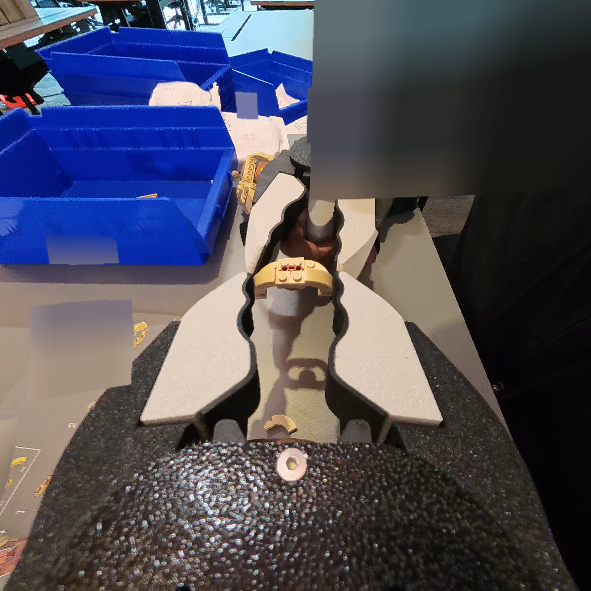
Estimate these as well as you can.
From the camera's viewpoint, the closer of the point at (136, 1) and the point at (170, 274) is the point at (170, 274).
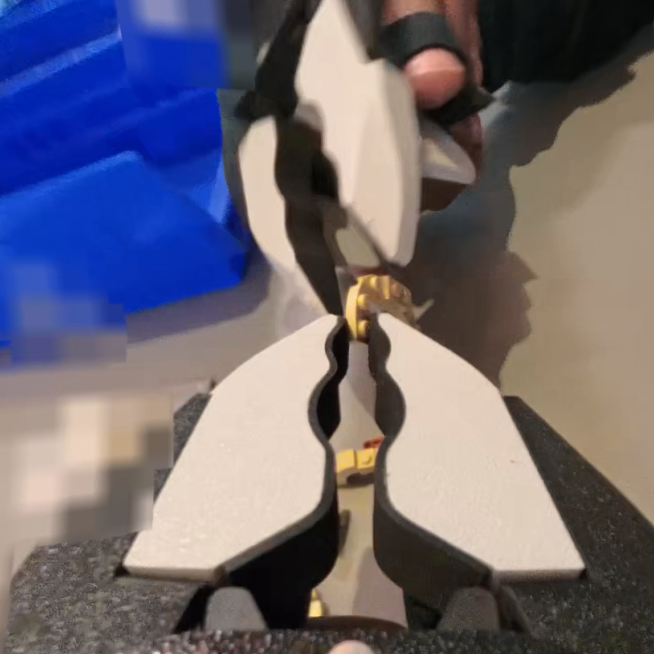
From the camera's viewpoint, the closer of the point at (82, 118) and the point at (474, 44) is the point at (474, 44).
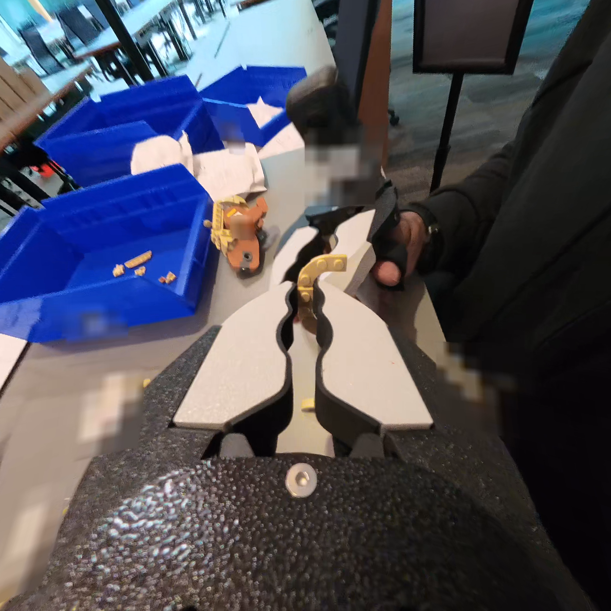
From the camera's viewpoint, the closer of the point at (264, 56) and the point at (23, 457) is the point at (23, 457).
